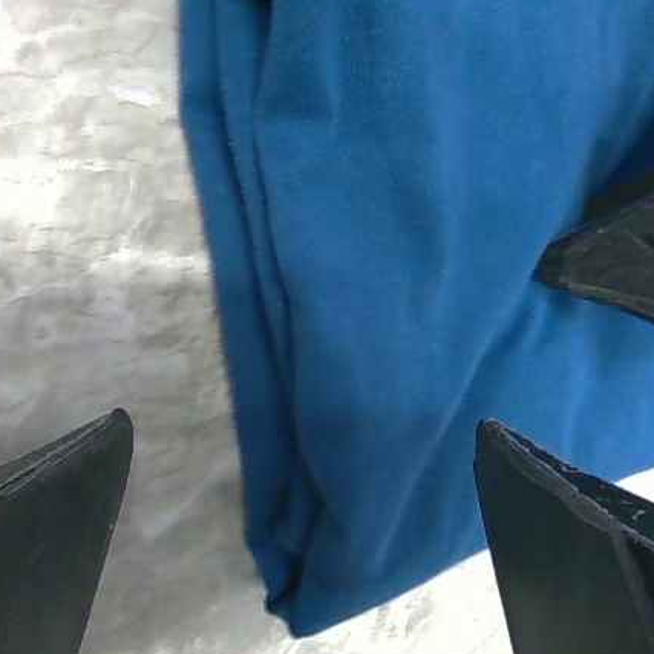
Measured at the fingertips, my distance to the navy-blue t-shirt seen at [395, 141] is 7.8 centimeters.
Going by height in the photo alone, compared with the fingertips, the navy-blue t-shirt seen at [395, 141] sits higher.
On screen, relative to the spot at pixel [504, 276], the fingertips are lower.
